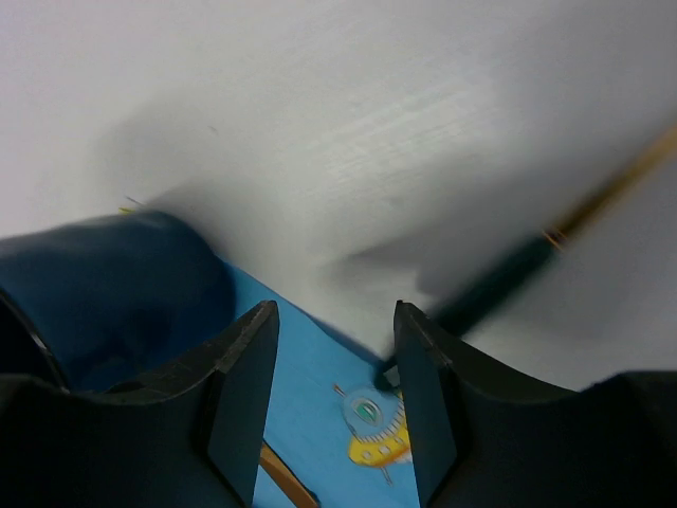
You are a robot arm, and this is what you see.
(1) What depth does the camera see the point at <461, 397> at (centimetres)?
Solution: 7 centimetres
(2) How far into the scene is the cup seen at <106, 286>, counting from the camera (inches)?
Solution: 6 inches
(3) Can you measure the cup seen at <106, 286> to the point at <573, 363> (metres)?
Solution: 0.17 metres
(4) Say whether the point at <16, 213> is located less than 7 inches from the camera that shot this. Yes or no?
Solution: no
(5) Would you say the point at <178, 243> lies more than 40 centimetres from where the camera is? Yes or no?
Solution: no
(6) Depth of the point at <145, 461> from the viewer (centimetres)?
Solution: 6 centimetres
